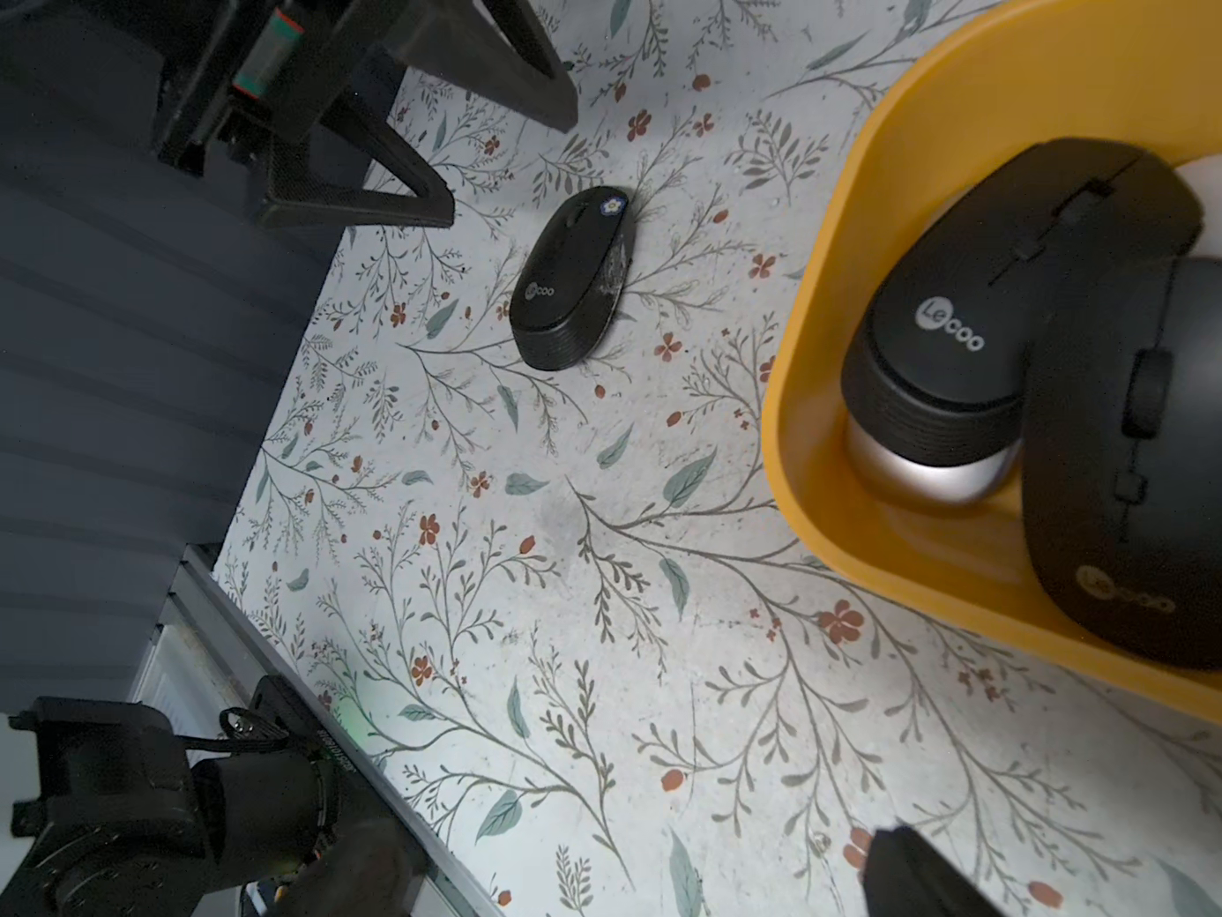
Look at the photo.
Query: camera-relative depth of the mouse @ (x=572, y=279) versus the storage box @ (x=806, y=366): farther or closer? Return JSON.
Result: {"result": "farther"}
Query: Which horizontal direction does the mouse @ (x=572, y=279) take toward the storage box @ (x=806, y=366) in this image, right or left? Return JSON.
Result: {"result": "right"}
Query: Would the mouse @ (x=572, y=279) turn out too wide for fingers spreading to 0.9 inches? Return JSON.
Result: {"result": true}
